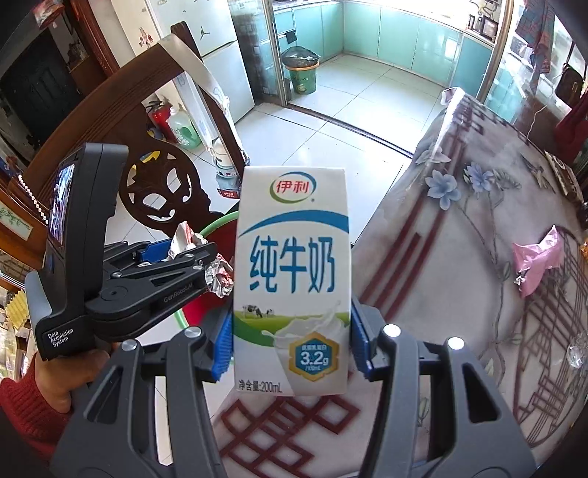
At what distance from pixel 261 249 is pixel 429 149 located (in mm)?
337

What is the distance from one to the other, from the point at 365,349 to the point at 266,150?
1404 mm

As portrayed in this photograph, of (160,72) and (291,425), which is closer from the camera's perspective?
(291,425)

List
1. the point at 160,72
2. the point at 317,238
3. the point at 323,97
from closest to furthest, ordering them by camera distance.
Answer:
the point at 317,238, the point at 160,72, the point at 323,97

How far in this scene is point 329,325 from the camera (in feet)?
0.291

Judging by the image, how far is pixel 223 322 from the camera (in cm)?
8.5

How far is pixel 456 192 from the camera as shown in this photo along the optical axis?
0.826 ft

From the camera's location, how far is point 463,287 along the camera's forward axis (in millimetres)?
198

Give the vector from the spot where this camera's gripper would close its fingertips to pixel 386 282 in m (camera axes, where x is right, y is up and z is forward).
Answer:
(0.096, -0.017, 0.087)

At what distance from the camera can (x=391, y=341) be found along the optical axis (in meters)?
0.069

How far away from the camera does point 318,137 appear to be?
1354mm

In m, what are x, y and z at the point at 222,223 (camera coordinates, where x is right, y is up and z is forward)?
(-0.118, 0.013, 0.369)

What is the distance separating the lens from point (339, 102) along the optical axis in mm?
1519

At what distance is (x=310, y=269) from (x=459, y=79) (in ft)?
8.324

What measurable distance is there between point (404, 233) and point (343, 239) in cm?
17.6

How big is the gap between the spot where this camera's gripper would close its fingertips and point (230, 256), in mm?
338

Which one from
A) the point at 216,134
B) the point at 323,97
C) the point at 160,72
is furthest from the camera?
the point at 323,97

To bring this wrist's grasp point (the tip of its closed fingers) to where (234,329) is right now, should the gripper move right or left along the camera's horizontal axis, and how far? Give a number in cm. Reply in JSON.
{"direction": "left", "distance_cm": 2.6}

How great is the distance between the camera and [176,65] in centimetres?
27.8

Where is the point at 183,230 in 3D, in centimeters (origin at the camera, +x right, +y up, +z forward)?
(-10.8, 0.0, 20.5)

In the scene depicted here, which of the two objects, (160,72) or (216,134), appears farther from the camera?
(216,134)

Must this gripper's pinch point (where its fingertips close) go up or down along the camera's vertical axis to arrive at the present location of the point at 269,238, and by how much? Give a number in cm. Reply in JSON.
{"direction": "up", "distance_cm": 3.3}

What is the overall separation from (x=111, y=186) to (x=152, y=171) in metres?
0.336

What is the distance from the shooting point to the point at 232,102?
1.375 metres

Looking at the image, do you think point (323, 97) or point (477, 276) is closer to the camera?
point (477, 276)

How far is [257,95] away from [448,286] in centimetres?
183.8

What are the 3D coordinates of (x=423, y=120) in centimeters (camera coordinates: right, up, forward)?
(99.2, 83.8, 136.4)
